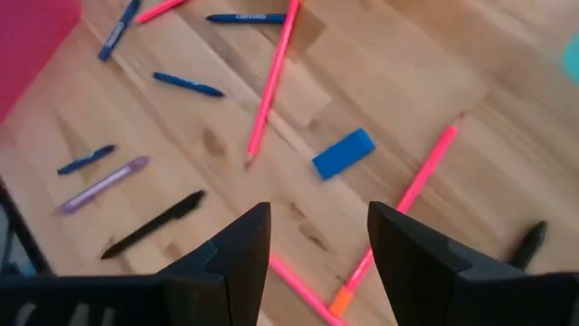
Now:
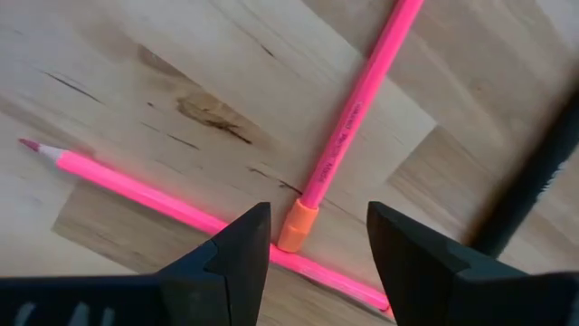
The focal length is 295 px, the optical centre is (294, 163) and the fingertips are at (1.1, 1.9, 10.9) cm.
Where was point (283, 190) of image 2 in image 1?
[337, 279]
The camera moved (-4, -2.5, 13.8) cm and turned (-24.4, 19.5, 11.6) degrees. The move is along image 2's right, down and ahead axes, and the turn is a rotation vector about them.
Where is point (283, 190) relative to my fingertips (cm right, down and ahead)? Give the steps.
Same point in image 1: (337, 279)
Lens distortion: small
Corrected for the turn = (337, 279) rotated by (24.4, -19.5, -11.6) degrees = (244, 147)
Shift in y = 147 - 190 = -43 px
Pixels from centre = 147 - 163 = -16 px
Depth = (focal length × move down - pixels from centre × move ahead) / shift = (295 × (-2.5) - (-16) × 13.8) / (-43) = (-737.5 - (-220.8)) / (-43) = -516.7 / (-43) = 12.0 cm
Right of the camera = (x - centre x) × depth / focal length = (283 - 294) × 12.0 / 295 = -0.4 cm
Down from the camera = (y - centre y) × depth / focal length = (190 - 163) × 12.0 / 295 = 1.1 cm
From the fingertips = (right, down, depth) - fingertips = (-0.4, 1.1, 12.0) - (1.1, 1.9, 10.9) = (-1.5, -0.8, 1.1) cm
Would closing now pinch that exact spot? maybe
